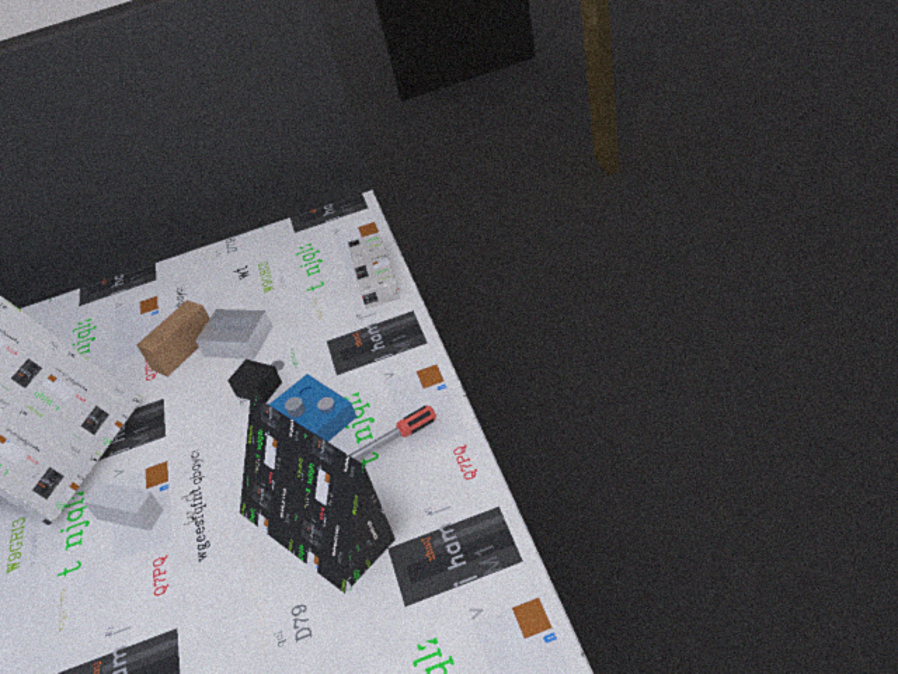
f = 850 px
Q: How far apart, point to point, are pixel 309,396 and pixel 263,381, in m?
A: approximately 0.063 m
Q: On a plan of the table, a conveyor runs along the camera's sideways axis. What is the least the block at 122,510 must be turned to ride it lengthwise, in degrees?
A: approximately 19°
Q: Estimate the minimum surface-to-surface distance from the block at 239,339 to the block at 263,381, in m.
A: approximately 0.028 m
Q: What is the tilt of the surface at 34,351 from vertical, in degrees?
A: approximately 36°
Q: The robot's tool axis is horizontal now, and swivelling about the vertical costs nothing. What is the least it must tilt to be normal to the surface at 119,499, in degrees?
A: approximately 90°
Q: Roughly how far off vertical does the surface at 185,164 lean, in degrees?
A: approximately 0°
